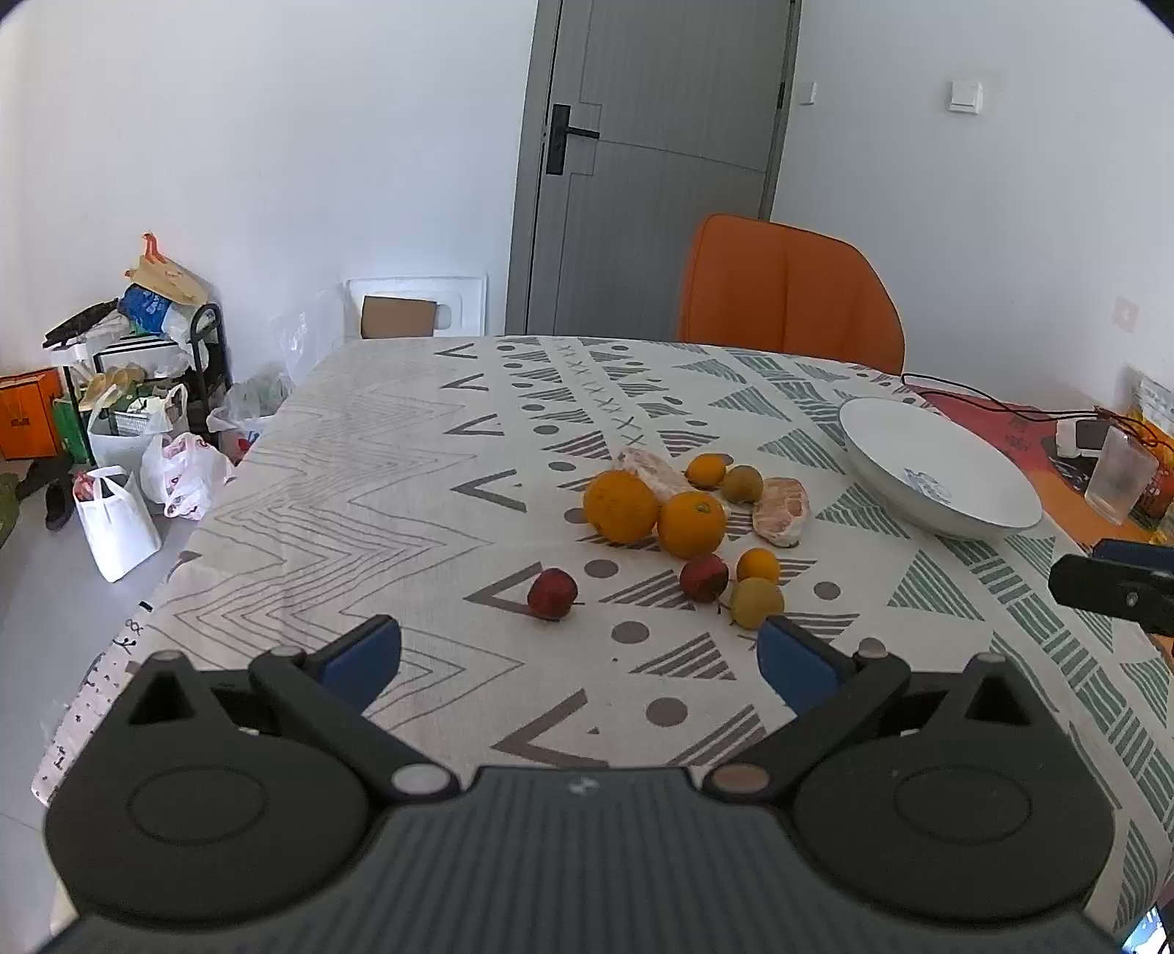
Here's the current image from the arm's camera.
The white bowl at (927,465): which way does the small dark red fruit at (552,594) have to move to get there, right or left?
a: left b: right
b: right
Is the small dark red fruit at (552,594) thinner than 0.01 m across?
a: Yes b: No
b: No
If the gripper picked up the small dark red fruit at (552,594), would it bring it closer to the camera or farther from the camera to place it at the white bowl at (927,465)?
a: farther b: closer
a: farther
